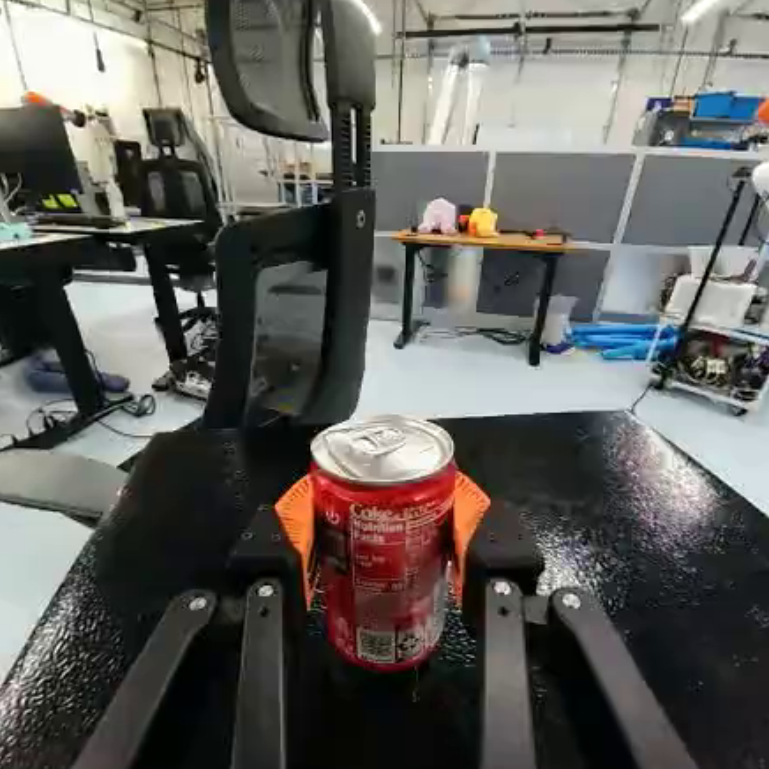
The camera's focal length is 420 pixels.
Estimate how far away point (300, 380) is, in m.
0.515
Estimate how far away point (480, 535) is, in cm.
14.1
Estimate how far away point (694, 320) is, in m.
2.138
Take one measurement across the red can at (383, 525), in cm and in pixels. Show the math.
Physical span: about 11.0 cm
Edge pixels: (383, 417), (383, 669)
Span in the image = 669 - 417 = 252 px
